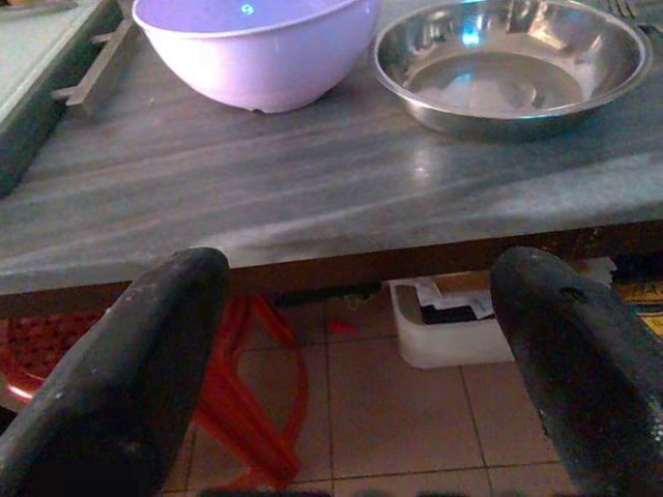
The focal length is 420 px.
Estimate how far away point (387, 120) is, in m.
0.236
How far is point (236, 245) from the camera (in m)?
0.189
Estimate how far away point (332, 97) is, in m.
0.256
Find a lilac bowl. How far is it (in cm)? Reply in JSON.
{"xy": [260, 48], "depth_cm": 19.2}
